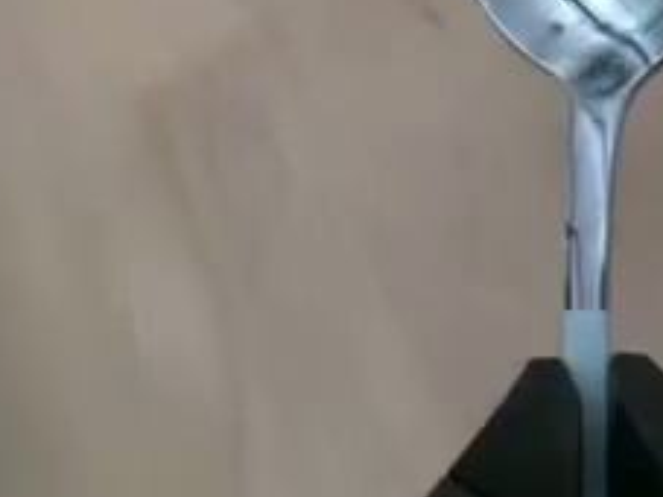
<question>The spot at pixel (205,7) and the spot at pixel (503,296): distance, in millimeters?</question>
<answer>About 87 millimeters.</answer>
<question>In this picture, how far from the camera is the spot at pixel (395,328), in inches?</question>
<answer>The depth is 6.4 inches.</answer>
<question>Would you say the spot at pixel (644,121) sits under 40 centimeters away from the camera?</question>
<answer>yep</answer>
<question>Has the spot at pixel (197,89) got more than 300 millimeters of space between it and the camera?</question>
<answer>nope</answer>
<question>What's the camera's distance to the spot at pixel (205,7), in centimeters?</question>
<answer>The camera is 19.6 centimeters from the spot at pixel (205,7).</answer>
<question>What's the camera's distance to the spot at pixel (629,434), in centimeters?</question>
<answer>About 8.2 centimeters.</answer>
